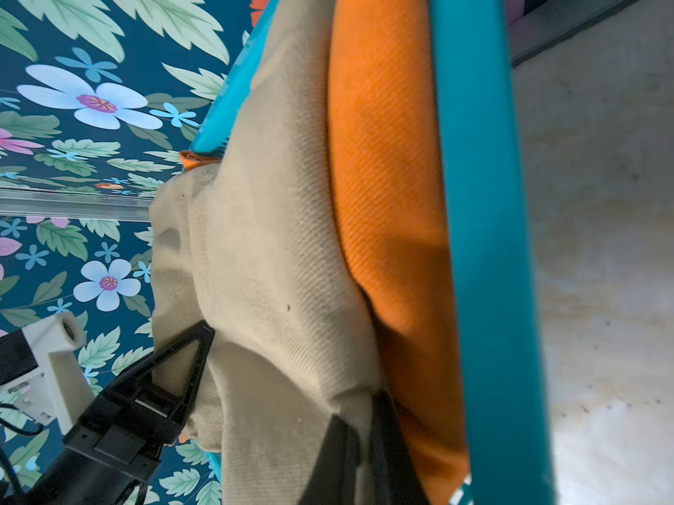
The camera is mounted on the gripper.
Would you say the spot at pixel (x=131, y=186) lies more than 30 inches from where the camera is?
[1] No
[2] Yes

[1] No

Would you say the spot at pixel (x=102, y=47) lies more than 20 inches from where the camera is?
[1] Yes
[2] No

[2] No

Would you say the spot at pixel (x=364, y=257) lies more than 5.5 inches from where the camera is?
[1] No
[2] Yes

[1] No

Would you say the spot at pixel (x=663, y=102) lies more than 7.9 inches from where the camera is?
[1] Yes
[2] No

[2] No

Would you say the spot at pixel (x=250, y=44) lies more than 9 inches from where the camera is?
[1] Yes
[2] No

[2] No

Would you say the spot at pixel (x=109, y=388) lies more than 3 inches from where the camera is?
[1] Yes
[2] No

[1] Yes

